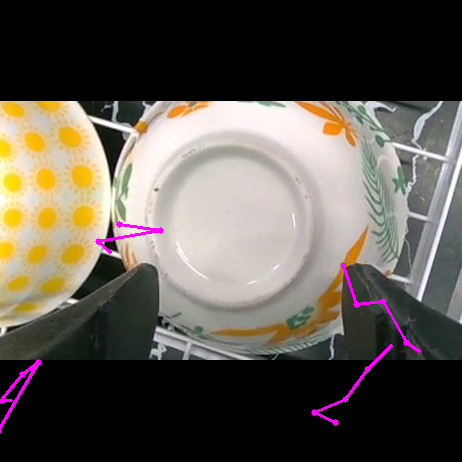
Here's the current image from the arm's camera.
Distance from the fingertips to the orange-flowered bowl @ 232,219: 2.2 cm.
